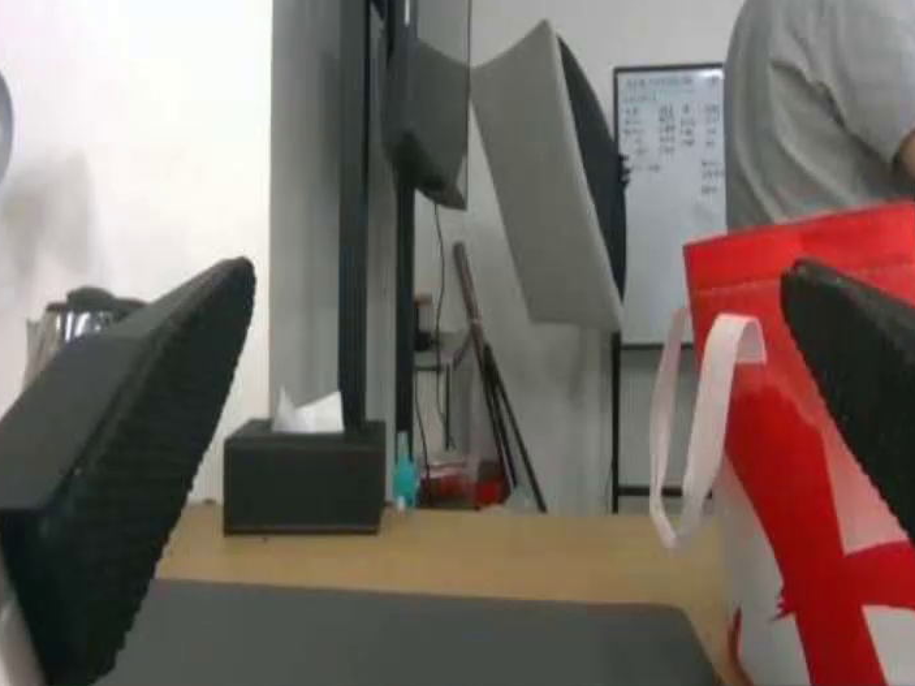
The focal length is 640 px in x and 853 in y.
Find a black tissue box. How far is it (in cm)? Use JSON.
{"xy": [290, 483], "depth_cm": 81.8}
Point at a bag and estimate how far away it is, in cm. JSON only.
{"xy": [841, 607], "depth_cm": 34.4}
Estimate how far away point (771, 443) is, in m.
0.378
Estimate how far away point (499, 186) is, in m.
2.133
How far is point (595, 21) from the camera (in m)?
3.081
